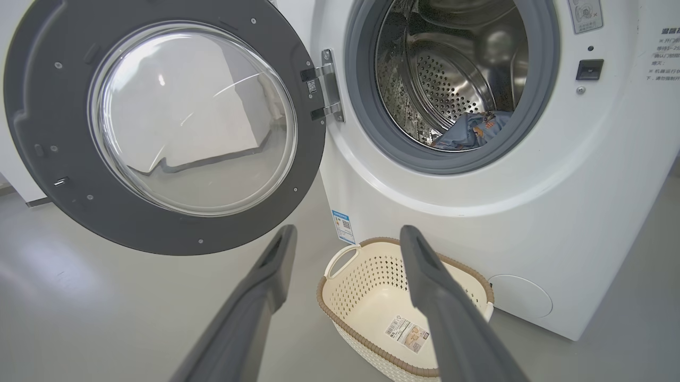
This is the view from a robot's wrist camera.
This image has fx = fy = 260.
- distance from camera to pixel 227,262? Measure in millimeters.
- 823 mm
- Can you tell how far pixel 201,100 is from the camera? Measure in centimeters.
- 37.6 cm
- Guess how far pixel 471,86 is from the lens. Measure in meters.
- 0.641 m
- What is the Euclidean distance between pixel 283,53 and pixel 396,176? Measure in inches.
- 12.0 in
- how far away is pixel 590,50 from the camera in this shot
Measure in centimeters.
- 26.0 cm
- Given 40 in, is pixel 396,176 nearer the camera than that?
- yep
